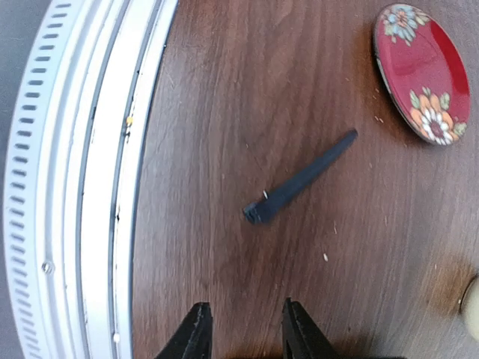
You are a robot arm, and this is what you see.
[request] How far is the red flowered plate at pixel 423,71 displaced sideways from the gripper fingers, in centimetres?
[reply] right 19.0
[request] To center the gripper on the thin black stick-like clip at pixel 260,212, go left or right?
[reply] right
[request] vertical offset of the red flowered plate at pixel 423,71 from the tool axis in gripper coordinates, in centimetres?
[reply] up 10.8
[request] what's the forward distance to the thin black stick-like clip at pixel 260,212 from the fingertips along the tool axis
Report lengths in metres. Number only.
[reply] 0.093
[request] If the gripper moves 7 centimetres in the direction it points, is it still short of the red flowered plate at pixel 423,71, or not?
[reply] yes
